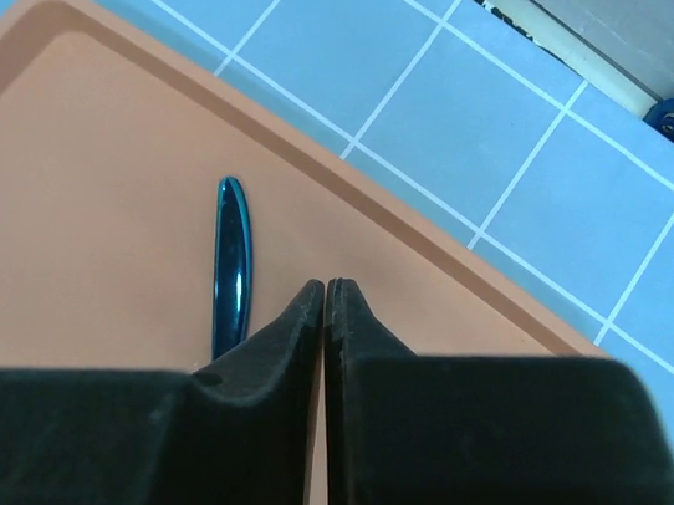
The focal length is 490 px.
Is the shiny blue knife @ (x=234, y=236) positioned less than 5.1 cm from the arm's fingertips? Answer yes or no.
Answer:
No.
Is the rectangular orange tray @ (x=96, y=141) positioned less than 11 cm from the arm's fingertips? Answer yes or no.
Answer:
No.
